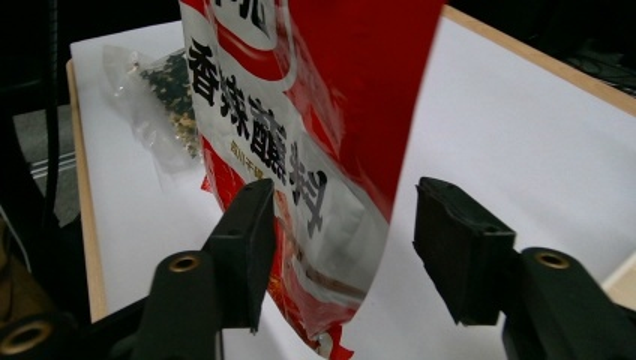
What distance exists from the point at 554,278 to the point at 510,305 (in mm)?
13

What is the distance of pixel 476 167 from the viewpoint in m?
0.292

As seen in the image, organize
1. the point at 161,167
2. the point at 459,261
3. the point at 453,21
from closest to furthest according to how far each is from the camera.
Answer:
the point at 459,261 < the point at 161,167 < the point at 453,21

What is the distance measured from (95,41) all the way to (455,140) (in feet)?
1.562

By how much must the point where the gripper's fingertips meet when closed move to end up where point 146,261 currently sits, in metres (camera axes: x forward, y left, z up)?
(0.119, 0.131, -0.052)

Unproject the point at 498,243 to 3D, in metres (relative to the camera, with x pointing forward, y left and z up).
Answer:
(0.070, -0.039, -0.014)

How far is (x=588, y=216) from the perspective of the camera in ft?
0.842

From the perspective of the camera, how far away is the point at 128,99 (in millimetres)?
339

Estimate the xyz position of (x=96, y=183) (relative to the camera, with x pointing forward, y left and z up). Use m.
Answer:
(0.279, 0.190, -0.003)

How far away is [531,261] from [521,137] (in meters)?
0.302

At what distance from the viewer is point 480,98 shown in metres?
0.359

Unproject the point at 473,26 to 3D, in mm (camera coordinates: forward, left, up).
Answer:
(518, -249, 246)

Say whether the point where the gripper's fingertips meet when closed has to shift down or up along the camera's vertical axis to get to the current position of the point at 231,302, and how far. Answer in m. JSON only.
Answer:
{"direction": "down", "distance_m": 0.019}

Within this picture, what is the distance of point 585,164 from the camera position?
294 mm

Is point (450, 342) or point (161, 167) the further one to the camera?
point (161, 167)

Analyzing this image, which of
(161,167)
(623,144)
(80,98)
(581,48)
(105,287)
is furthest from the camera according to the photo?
(581,48)

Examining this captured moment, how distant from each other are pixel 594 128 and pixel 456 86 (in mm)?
140

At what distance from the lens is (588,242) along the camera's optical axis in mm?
241

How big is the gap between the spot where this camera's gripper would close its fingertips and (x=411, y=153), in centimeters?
20.8

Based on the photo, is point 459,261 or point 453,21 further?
point 453,21

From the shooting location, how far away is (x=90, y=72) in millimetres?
389

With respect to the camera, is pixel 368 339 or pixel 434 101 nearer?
pixel 368 339

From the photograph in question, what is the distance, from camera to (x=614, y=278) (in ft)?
0.694

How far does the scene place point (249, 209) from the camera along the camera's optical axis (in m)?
0.079

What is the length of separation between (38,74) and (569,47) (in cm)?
212.6

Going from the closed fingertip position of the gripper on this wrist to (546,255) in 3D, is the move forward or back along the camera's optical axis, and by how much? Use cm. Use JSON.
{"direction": "back", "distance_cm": 4.5}
